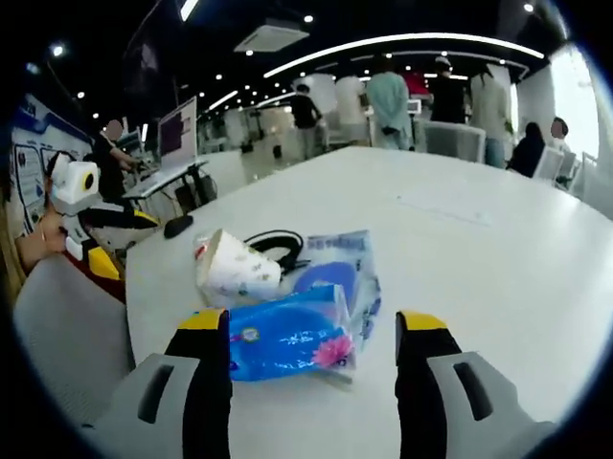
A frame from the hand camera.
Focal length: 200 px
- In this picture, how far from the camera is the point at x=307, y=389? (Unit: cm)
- 13.9 cm
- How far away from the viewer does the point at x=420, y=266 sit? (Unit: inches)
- 9.9 in
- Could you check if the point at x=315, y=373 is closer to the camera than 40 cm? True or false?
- true
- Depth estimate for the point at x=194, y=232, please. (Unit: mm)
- 447 mm
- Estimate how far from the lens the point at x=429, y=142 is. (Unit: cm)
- 100.6 cm
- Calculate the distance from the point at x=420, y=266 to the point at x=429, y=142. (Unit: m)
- 1.098 m
